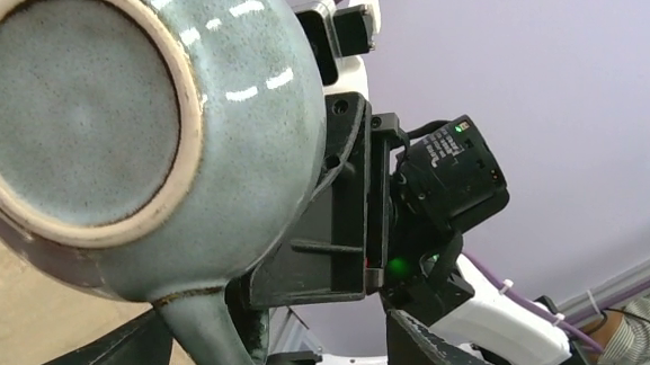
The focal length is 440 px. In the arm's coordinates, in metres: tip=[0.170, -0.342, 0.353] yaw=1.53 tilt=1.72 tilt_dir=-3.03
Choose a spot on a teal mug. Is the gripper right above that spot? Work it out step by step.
Teal mug: at (131, 118)
Where the gripper would land: (252, 338)
Gap right in the picture: about -0.072 m
Gap up in the picture: about -0.019 m (measured parallel to the ground, though from here the point appears above the landing spot)
Picture right, in the arm's axes = (cos(yaw), sin(yaw)) = (cos(1.53), sin(1.53)) = (0.041, 0.999)
Picture up, in the arm's axes = (-sin(yaw), cos(yaw)) = (-0.999, 0.041)
Move = gap right * picture right + gap up * picture up = -0.072 * (0.041, 0.999) + (-0.019) * (-0.999, 0.041) = (0.016, -0.073) m
Goal = tip + move = (0.170, -0.342) + (0.016, -0.073) = (0.186, -0.415) m
Length of the move = sqrt(0.016^2 + (-0.073)^2) = 0.075 m
Lined up (within 0.02 m)? 0.075 >= 0.02, so no
